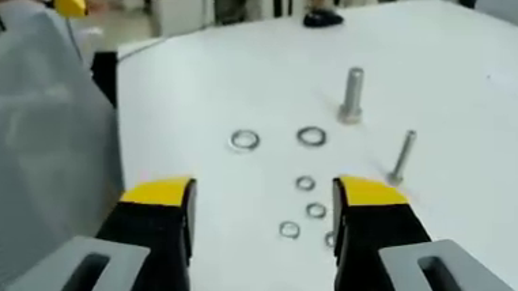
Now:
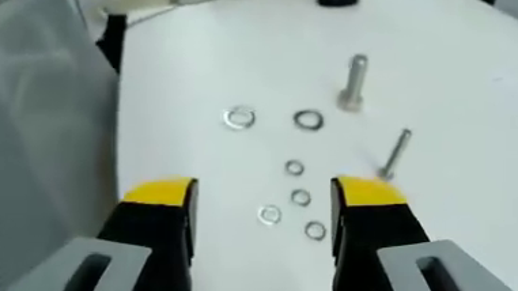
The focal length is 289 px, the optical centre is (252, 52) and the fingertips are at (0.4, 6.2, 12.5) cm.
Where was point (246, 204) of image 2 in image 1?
[256, 222]
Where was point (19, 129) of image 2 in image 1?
[23, 166]
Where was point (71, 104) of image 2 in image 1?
[71, 139]
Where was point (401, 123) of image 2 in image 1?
[405, 126]
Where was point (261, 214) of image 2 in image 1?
[271, 230]
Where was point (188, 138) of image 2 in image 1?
[193, 164]
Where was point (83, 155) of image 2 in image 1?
[85, 194]
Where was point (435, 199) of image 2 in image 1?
[444, 204]
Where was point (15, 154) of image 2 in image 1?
[20, 191]
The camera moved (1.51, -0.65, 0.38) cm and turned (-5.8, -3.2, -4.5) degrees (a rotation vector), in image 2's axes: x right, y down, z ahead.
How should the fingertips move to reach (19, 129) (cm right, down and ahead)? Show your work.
Same point in image 1: (23, 166)
Lens distortion: significant, but it mostly cancels in the depth
Without the rotation = (23, 166) rotated by (5.8, 3.2, 4.5) degrees = (48, 113)
Disparity in x = 48 − 19 = 29 px
Pixels from centre = 48 − 252 = -204 px
Depth = (focal length × move right − pixels from centre × move ahead) / disparity = (289 × 1.51 − (-204) × 0.38) / 29 = (436.39 − (-77.52)) / 29 = 513.91 / 29 = 17.7 cm
Right of the camera ≈ -19.4 cm
Down from the camera ≈ 6.4 cm
From the fingertips = (right, down, depth) − fingertips = (-19.4, 6.4, 17.7) − (0.4, 6.2, 12.5) = (-19.8, 0.2, 5.2) cm
If I closed now, would that point be between the fingertips? no
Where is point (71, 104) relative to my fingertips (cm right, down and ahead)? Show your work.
Same point in image 1: (71, 139)
Lens distortion: too large to triangulate
Depth by eye ≈ 26.9 cm
Right of the camera ≈ -19.8 cm
Down from the camera ≈ 5.6 cm
From the fingertips = (right, down, depth) − fingertips = (-19.8, 5.6, 26.9) − (0.4, 6.2, 12.5) = (-20.2, -0.6, 14.4) cm
If I closed now, would that point be between the fingertips? no
